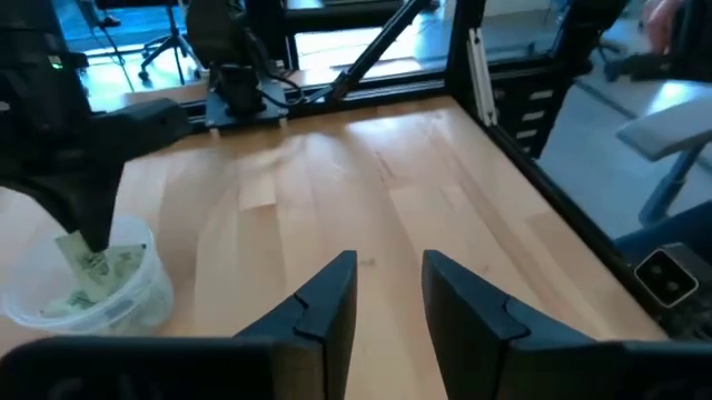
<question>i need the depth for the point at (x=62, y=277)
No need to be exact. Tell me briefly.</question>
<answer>Estimated at 12 inches.</answer>
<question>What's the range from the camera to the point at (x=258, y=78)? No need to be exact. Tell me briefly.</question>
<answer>21 inches from the camera.</answer>
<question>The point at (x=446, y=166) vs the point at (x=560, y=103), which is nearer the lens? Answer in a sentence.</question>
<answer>Pretty sure it's the point at (x=446, y=166).</answer>
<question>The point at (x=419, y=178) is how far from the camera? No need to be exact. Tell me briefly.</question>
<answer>Close to 19 inches.</answer>
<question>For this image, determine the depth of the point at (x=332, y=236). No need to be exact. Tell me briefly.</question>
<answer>16 inches.</answer>
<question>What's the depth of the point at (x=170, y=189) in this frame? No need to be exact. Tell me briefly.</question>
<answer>Looks like 19 inches.</answer>
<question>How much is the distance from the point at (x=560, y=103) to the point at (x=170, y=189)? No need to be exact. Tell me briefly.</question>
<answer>Approximately 28 inches.</answer>
